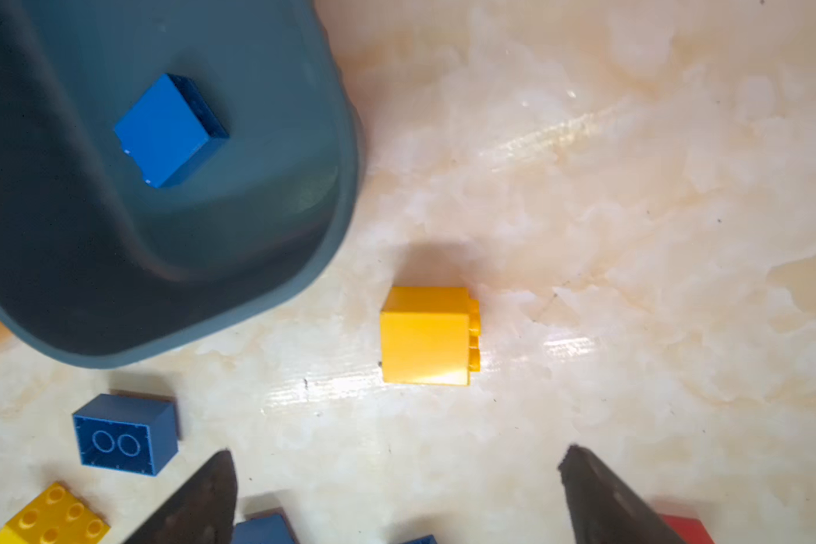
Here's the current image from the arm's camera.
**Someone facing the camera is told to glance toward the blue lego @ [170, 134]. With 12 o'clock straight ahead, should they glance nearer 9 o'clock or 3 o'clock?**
3 o'clock

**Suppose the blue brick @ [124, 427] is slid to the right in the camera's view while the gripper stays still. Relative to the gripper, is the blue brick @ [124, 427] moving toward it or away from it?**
toward it

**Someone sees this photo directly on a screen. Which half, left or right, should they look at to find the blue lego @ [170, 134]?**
left

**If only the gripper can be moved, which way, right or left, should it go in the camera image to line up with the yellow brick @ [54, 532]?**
left

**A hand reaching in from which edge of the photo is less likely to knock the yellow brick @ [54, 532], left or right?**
right

